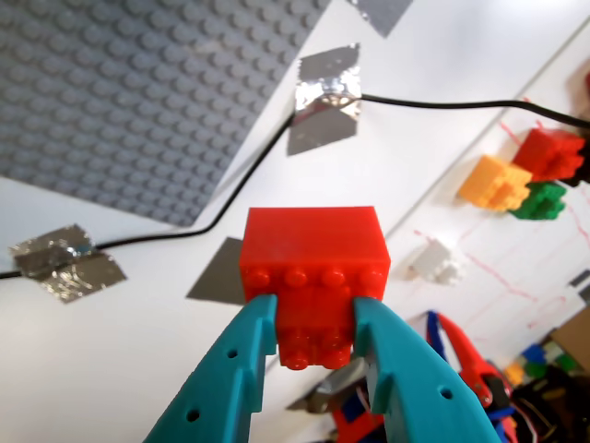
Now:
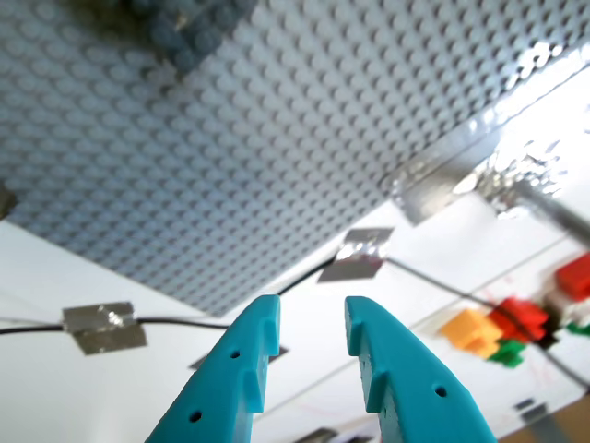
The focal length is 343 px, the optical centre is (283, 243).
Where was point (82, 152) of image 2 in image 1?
out of view
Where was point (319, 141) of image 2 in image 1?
out of view
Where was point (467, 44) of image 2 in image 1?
out of view
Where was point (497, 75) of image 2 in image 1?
out of view
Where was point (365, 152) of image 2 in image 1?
out of view
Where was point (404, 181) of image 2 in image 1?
out of view
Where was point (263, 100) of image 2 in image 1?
out of view
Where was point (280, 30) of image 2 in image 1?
out of view
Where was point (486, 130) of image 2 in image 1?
out of view
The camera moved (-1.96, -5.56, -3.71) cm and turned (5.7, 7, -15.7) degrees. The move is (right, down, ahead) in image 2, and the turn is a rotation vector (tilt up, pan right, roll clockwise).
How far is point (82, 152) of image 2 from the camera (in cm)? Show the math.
Same point in image 1: out of view, so can't triangulate
Estimated depth ≈ 13.0 cm
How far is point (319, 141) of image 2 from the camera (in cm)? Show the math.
Same point in image 1: out of view, so can't triangulate
Estimated depth ≈ 14.6 cm
